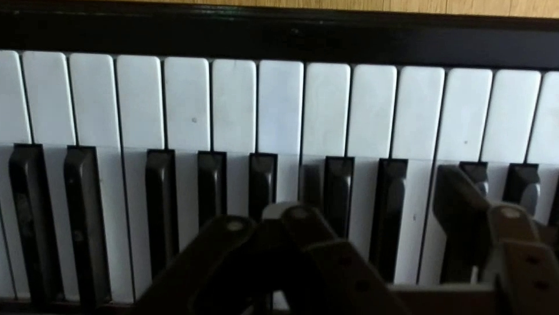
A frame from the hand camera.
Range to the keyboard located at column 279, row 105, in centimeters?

Approximately 21.6 centimeters.

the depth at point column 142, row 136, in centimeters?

The depth is 22.5 centimeters.

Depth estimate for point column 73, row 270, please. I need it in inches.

9.9 inches, roughly.

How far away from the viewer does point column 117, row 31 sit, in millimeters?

225 millimeters from the camera.

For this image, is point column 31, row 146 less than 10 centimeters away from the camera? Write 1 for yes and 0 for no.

0

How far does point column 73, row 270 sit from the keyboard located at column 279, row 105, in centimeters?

About 15.4 centimeters apart.

